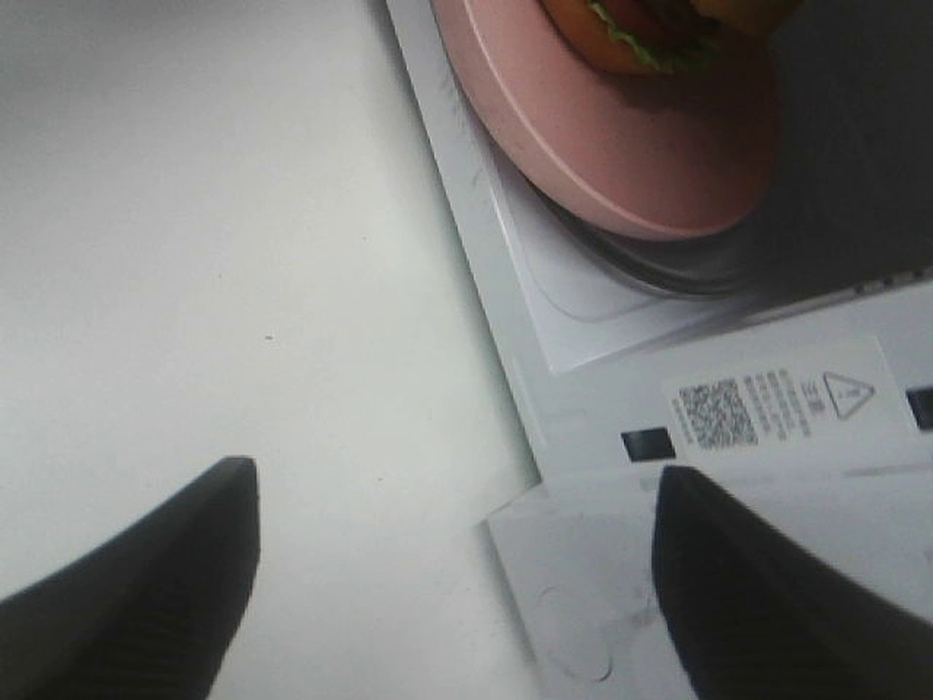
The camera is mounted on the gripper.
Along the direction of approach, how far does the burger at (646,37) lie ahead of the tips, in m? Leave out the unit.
0.253
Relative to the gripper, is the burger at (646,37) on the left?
no
